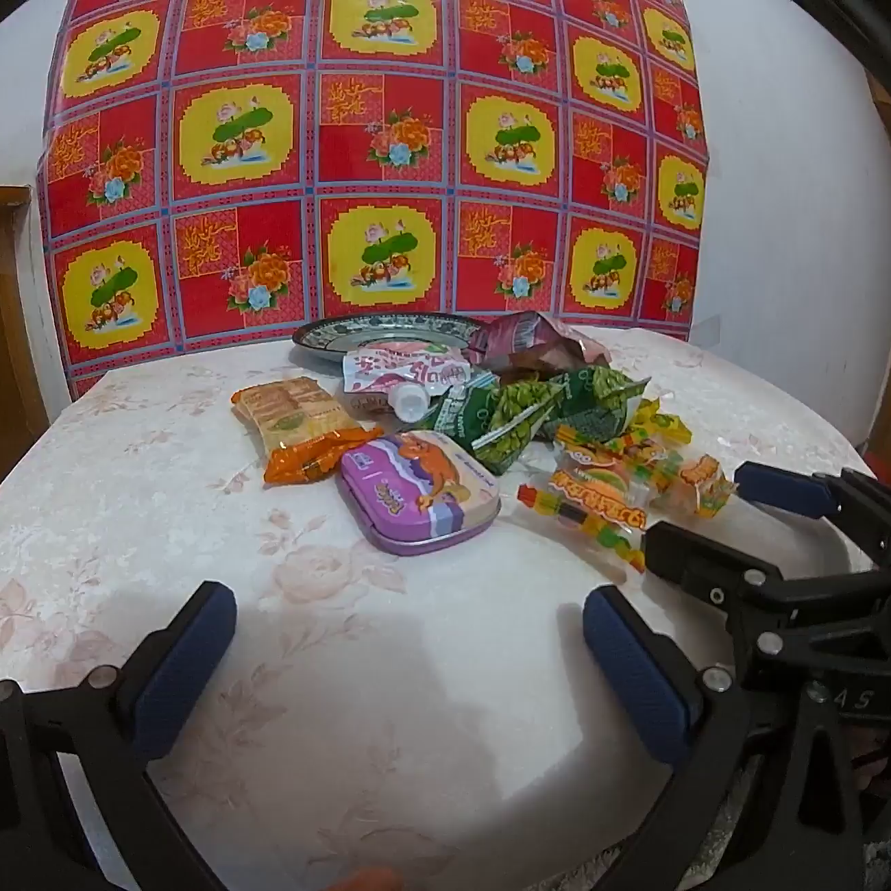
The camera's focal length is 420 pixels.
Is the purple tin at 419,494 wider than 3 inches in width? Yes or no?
no
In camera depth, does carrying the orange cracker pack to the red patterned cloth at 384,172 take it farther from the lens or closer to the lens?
farther
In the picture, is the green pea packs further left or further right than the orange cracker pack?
right
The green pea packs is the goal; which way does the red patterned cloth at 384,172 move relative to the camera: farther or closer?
closer
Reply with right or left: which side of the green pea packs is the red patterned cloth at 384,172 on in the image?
left
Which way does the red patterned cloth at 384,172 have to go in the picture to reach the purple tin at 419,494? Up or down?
down
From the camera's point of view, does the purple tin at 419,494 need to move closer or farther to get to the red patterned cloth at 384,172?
farther
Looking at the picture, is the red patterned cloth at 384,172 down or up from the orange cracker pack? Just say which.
up
